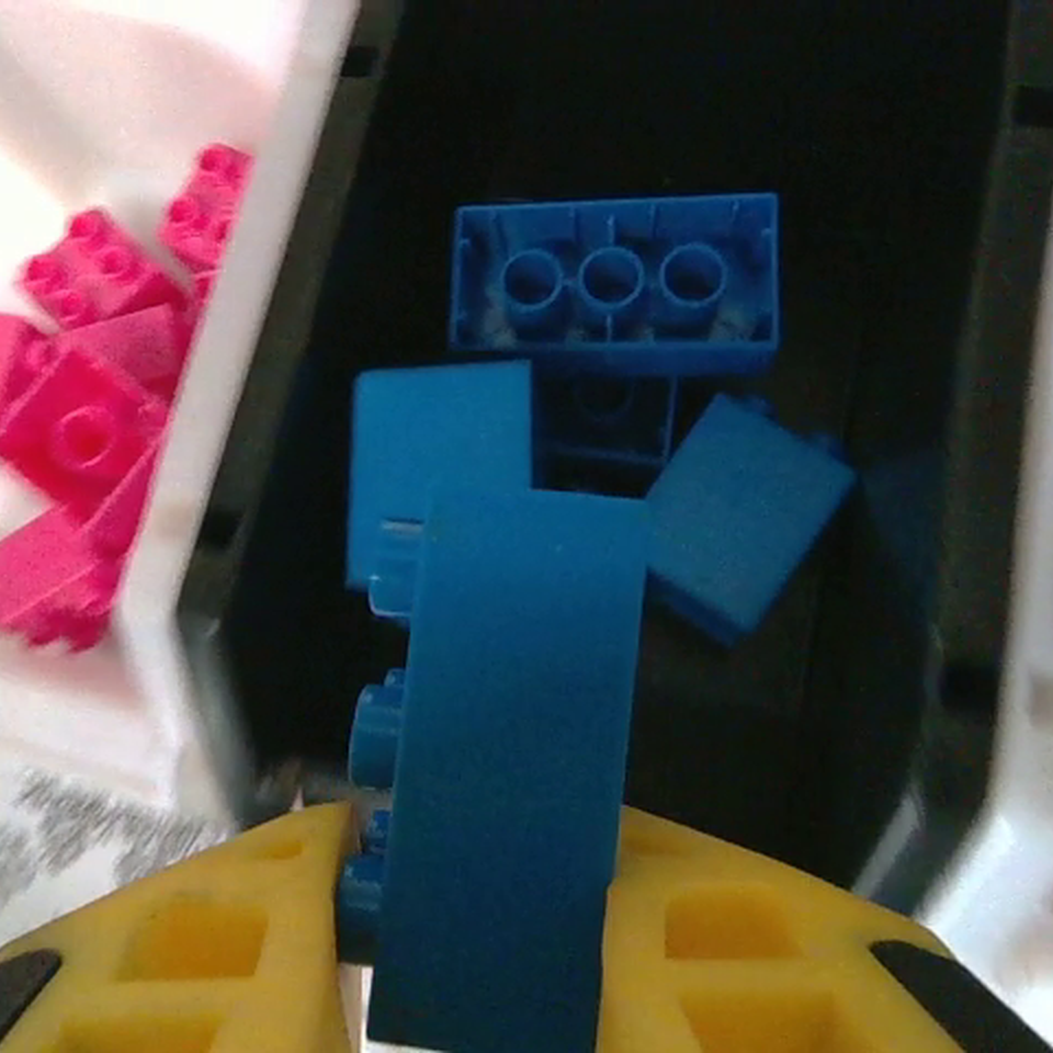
### If the blue lego at (744, 499) marks the destination, how far should the pink brick at (97, 275) travel left/right, up/down and forward/back as the camera sees it?
right: 15.1 cm, then down: 6.1 cm, then back: 6.0 cm

### Is the width of the blue lego at (744, 499) larger than 1.2 cm?
yes

